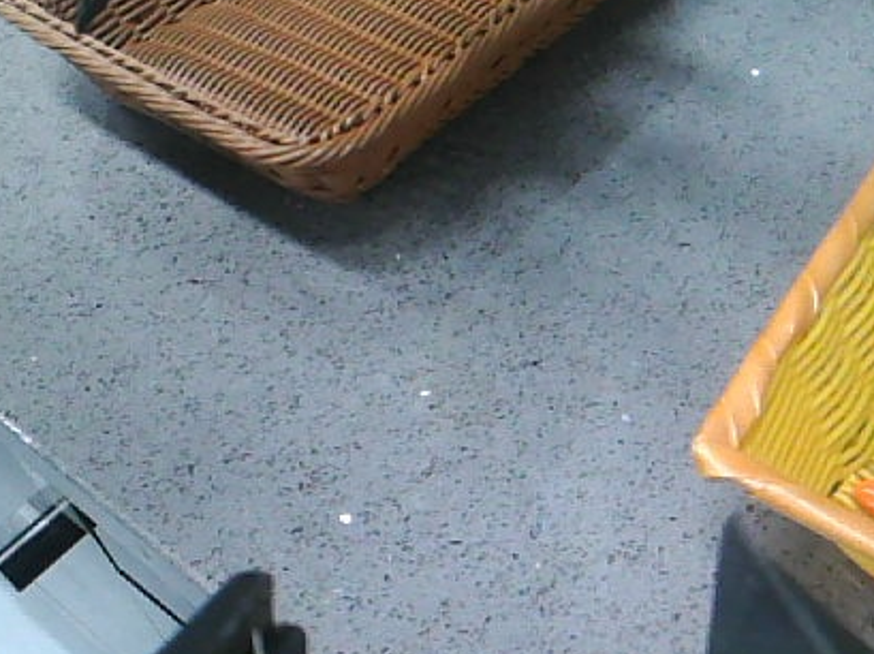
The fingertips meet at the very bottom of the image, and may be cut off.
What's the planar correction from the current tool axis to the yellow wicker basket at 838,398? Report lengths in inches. It's 4.7 inches to the right and 2.8 inches down.
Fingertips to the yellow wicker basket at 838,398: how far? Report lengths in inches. Looks like 10.8 inches.
